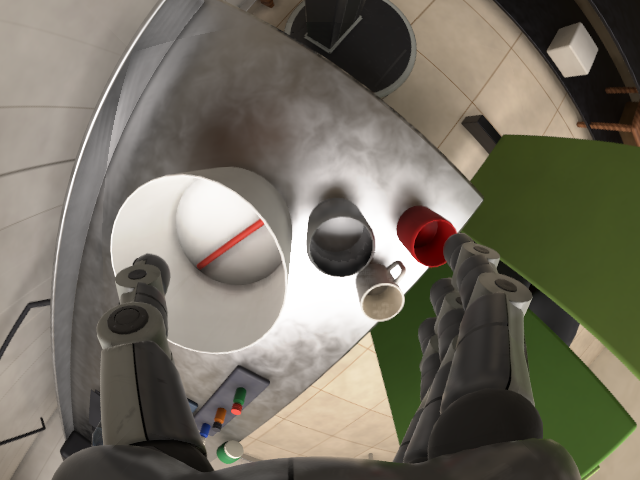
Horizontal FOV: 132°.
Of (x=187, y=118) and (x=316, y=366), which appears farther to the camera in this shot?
(x=316, y=366)

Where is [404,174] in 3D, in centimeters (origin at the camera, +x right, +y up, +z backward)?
(17.5, 13.6, -54.6)

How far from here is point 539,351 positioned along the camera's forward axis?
547 millimetres

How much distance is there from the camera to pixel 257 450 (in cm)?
234.9

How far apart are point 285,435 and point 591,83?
155.23 inches

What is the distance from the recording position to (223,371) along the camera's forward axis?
0.723m

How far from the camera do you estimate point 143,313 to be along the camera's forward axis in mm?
89

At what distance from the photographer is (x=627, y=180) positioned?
433 millimetres

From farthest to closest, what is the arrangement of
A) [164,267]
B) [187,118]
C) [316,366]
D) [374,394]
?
[374,394] > [316,366] > [187,118] > [164,267]

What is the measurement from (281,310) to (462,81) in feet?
5.197

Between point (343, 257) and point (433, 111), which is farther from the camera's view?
point (433, 111)

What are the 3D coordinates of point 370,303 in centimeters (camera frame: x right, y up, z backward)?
(11.2, -14.1, -59.9)

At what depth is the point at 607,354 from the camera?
205.3 cm

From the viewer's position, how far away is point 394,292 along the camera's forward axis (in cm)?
58.4

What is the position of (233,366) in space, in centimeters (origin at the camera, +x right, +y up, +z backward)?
(-24.9, -36.4, -71.5)

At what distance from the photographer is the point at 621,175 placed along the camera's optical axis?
18.06 inches

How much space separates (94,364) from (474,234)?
1.619m

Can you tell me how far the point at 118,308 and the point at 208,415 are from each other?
940 mm

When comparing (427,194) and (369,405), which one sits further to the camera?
(369,405)

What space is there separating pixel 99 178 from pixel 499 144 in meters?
1.639

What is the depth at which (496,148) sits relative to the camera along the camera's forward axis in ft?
3.868

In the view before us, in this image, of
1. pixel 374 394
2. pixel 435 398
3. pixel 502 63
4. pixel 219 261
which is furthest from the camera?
pixel 374 394

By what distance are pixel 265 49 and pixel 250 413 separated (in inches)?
40.72
